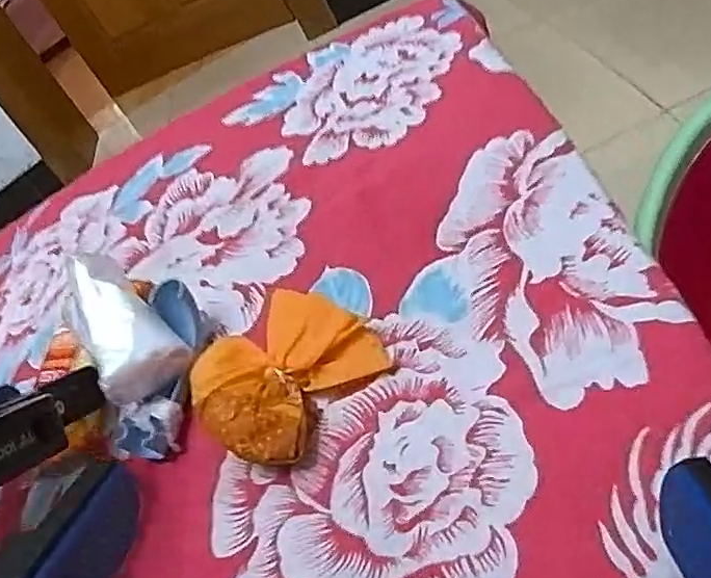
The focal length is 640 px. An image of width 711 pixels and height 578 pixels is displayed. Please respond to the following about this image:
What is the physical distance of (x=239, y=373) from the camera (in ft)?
0.71

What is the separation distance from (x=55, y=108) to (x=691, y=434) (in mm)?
2041

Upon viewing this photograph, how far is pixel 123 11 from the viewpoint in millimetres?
1908

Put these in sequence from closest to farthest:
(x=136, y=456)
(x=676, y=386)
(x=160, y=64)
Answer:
1. (x=676, y=386)
2. (x=136, y=456)
3. (x=160, y=64)

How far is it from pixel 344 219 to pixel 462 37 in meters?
0.14

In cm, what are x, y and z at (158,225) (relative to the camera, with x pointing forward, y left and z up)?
(35.1, 11.2, 3.6)

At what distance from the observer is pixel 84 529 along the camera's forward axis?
9.2cm

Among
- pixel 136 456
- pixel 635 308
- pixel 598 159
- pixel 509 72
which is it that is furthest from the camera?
pixel 598 159

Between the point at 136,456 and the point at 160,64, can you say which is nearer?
the point at 136,456

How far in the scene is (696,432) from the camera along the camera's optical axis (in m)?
0.16

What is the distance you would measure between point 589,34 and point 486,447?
130.9 centimetres

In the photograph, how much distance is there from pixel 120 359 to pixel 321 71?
0.24 meters

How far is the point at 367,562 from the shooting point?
177 mm

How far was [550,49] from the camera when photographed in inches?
49.95

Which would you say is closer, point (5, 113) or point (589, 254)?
point (589, 254)

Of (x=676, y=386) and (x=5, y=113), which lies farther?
(x=5, y=113)

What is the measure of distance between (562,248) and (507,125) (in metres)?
0.08

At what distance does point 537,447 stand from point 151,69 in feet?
7.25

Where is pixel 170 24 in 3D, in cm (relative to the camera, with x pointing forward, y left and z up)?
(194.4, 62.6, 87.7)

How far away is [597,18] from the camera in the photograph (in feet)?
4.20

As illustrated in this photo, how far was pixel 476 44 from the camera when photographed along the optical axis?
0.33 m

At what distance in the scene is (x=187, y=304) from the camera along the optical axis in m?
0.25

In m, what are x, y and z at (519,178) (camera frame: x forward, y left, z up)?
(0.251, -0.066, 0.045)
